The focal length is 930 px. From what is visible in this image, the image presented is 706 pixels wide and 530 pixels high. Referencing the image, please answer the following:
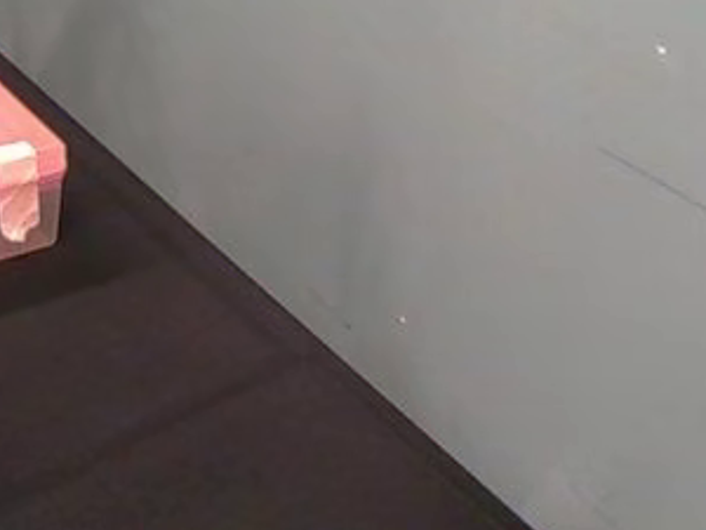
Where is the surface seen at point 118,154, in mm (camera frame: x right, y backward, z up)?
(-300, -1178, 142)

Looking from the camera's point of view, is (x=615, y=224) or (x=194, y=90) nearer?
(x=615, y=224)

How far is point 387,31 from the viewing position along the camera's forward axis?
2.631 feet

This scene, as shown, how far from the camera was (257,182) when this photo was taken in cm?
99.4

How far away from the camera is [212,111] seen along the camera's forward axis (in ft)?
3.32

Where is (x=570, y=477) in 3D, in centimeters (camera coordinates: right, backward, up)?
(19.2, -82.4, -18.7)

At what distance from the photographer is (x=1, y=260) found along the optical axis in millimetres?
412

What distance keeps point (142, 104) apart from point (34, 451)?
2.674 ft

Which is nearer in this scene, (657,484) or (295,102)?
(657,484)

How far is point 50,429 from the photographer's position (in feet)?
1.16

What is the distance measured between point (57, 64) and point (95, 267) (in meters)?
0.88

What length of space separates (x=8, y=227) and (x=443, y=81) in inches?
18.06

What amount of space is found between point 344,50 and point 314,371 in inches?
19.47

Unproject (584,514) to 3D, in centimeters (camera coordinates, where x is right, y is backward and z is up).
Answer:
(20.5, -82.5, -22.1)

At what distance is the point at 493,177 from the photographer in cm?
77.3

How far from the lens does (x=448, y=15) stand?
751 millimetres

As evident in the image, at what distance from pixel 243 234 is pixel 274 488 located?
703 millimetres

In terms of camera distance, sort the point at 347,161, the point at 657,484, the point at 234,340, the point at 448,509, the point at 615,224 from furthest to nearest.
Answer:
the point at 347,161 → the point at 657,484 → the point at 615,224 → the point at 234,340 → the point at 448,509

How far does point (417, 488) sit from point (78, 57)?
95.2 centimetres

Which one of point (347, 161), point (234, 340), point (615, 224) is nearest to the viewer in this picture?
point (234, 340)

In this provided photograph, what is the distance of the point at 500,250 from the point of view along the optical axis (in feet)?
2.61

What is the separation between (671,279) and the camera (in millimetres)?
688

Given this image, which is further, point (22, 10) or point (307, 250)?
point (22, 10)
